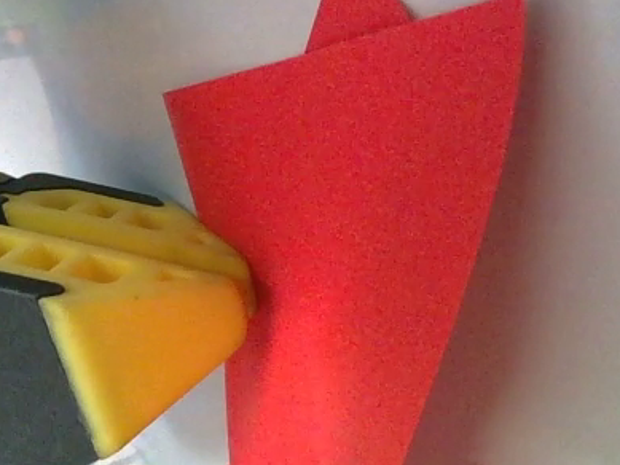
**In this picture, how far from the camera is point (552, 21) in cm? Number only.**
7.0

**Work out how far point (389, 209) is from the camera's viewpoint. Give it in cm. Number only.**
9.2

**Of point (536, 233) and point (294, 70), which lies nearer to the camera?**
point (536, 233)

